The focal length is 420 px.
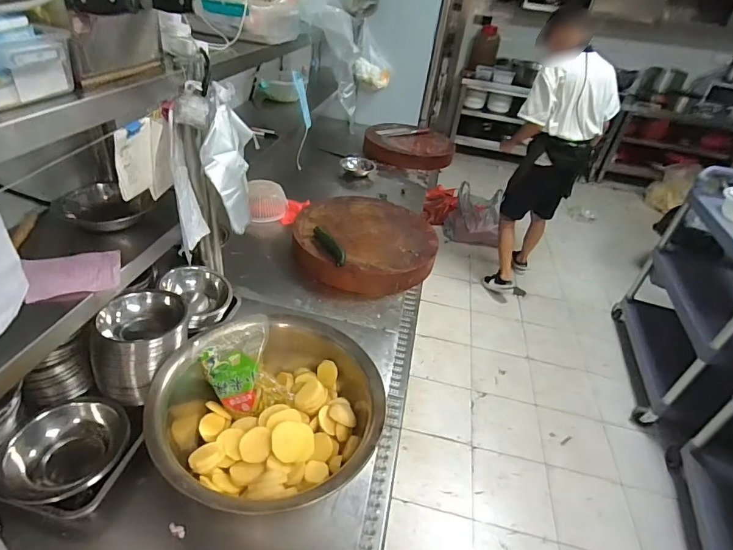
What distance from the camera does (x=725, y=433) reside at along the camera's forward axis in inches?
62.29

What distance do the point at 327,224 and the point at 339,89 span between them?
3.273 feet

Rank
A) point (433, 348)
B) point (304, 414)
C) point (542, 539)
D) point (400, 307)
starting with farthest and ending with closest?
point (433, 348) → point (542, 539) → point (400, 307) → point (304, 414)

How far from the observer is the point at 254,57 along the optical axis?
3.704 feet

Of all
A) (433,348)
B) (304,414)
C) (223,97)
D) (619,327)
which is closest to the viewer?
(304,414)

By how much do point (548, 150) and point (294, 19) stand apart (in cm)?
161.6

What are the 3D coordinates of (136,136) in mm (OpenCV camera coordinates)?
(-394, -237, 705)

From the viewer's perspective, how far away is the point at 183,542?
27.86 inches

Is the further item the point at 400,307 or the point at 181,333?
the point at 400,307

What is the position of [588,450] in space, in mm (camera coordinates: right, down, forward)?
(943, 751, 1823)

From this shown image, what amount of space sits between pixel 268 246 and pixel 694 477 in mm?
1776

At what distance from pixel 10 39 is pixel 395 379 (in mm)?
1757

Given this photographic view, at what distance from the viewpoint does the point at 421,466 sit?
165.3 cm

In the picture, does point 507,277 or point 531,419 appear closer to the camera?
point 531,419

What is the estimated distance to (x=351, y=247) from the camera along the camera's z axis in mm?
1339

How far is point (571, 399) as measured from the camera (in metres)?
2.061

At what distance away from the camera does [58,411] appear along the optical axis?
0.737m

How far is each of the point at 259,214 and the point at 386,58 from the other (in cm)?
148.7

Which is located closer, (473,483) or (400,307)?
(400,307)

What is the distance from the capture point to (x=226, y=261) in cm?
126.6

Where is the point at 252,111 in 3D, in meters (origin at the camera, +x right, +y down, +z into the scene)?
(-0.499, -0.709, 1.809)

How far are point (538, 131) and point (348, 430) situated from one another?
212.4cm

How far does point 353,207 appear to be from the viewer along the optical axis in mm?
1561
